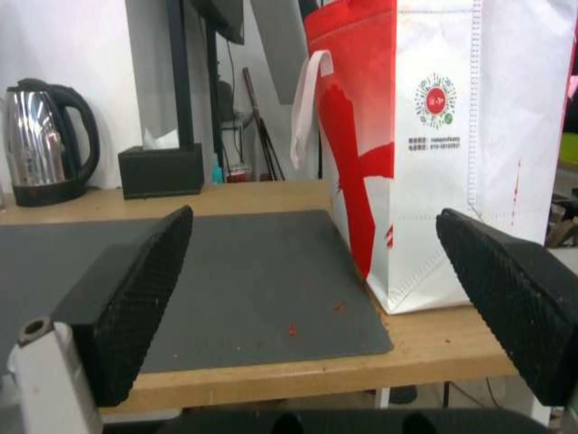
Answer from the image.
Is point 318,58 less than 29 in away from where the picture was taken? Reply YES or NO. YES
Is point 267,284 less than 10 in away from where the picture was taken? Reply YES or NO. NO
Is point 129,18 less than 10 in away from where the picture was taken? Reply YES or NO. NO
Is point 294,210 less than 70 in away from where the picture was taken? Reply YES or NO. YES
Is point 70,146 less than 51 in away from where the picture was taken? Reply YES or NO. YES
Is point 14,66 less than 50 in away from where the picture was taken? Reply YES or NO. YES
